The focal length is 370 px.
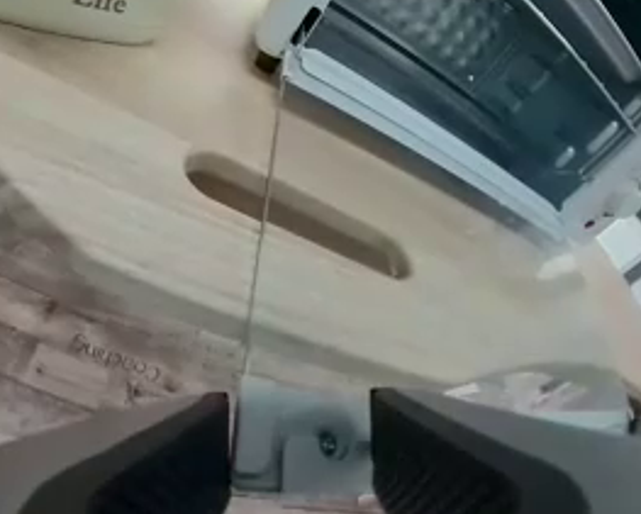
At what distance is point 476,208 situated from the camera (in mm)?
305

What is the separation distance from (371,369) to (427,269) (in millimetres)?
82

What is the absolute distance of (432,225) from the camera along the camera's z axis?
0.761 ft

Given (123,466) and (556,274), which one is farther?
(556,274)

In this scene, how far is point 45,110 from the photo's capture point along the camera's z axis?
0.352 feet

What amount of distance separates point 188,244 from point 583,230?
414 millimetres

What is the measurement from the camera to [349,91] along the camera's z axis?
222 mm

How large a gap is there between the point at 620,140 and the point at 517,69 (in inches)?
7.11

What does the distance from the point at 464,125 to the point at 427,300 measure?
0.201 metres

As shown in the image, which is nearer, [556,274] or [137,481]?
[137,481]

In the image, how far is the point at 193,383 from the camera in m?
0.101

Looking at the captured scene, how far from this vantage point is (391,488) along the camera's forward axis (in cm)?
10.6

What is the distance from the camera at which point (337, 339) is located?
0.131 m

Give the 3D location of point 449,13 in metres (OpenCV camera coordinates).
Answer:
(0.173, -0.305, 0.397)

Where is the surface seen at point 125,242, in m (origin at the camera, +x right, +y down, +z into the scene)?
(-0.059, -0.003, 0.102)

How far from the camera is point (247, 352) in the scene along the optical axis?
110 mm

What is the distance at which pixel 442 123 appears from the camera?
0.913ft

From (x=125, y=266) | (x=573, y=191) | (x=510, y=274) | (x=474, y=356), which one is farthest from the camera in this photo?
(x=573, y=191)

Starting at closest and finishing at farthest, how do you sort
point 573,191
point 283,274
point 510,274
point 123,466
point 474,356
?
point 123,466 < point 283,274 < point 474,356 < point 510,274 < point 573,191

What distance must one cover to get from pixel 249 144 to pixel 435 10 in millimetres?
386

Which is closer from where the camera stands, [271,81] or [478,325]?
[478,325]

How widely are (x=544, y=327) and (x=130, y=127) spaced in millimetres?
284

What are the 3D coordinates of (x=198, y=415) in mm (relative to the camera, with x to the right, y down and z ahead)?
(-32, 44, 95)
